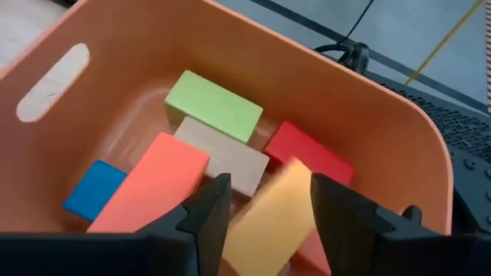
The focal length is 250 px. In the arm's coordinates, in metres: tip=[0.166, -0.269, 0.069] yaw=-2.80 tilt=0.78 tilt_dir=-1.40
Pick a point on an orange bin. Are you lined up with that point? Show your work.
Orange bin: at (152, 38)
Where the gripper would land if lowered vertically: (251, 199)
Offset right in the picture ≈ -0.067 m
Offset up in the picture ≈ 0.094 m
Picture right, in the arm's axes = (cos(yaw), sin(yaw)) = (cos(-2.80), sin(-2.80)) = (-0.942, -0.335)
Picture up, in the arm's axes = (-sin(yaw), cos(yaw)) = (0.335, -0.942)
Move = offset right × picture right + offset up × picture up = -0.067 × (-0.942, -0.335) + 0.094 × (0.335, -0.942) = (0.095, -0.066) m
New position = tip + move = (0.166, -0.269) + (0.095, -0.066) = (0.261, -0.335) m
Distance to move = √(0.095² + (-0.066)²) = 0.116 m
Lined up (within 0.02 m)? 0.116 ≥ 0.02, so no
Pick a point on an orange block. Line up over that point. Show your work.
Orange block: at (161, 182)
Where the gripper would land if lowered vertically: (251, 199)
Offset right in the picture ≈ -0.048 m
Offset up in the picture ≈ 0.001 m
Picture right, in the arm's axes = (cos(yaw), sin(yaw)) = (cos(-2.80), sin(-2.80)) = (-0.942, -0.335)
Picture up, in the arm's axes = (-sin(yaw), cos(yaw)) = (0.335, -0.942)
Move = offset right × picture right + offset up × picture up = -0.048 × (-0.942, -0.335) + 0.001 × (0.335, -0.942) = (0.046, 0.015) m
New position = tip + move = (0.166, -0.269) + (0.046, 0.015) = (0.212, -0.254) m
Distance to move = √(0.046² + 0.015²) = 0.048 m
Already lined up (within 0.02 m)? 0.048 ≥ 0.02, so no
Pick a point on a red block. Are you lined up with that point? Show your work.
Red block: at (290, 144)
Where the gripper would land if lowered vertically: (251, 199)
Offset right in the picture ≈ 0.028 m
Offset up in the picture ≈ 0.039 m
Picture right, in the arm's axes = (cos(yaw), sin(yaw)) = (cos(-2.80), sin(-2.80)) = (-0.942, -0.335)
Picture up, in the arm's axes = (-sin(yaw), cos(yaw)) = (0.335, -0.942)
Move = offset right × picture right + offset up × picture up = 0.028 × (-0.942, -0.335) + 0.039 × (0.335, -0.942) = (-0.013, -0.046) m
New position = tip + move = (0.166, -0.269) + (-0.013, -0.046) = (0.153, -0.315) m
Distance to move = √((-0.013)² + (-0.046)²) = 0.048 m
Lined up (within 0.02 m)? 0.048 ≥ 0.02, so no
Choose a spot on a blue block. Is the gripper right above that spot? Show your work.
Blue block: at (103, 179)
Where the gripper would land if lowered vertically: (251, 199)
Offset right in the picture ≈ -0.085 m
Offset up in the picture ≈ 0.009 m
Picture right, in the arm's axes = (cos(yaw), sin(yaw)) = (cos(-2.80), sin(-2.80)) = (-0.942, -0.335)
Picture up, in the arm's axes = (-sin(yaw), cos(yaw)) = (0.335, -0.942)
Move = offset right × picture right + offset up × picture up = -0.085 × (-0.942, -0.335) + 0.009 × (0.335, -0.942) = (0.083, 0.020) m
New position = tip + move = (0.166, -0.269) + (0.083, 0.020) = (0.249, -0.249) m
Distance to move = √(0.083² + 0.020²) = 0.085 m
Lined up (within 0.02 m)? 0.085 ≥ 0.02, so no
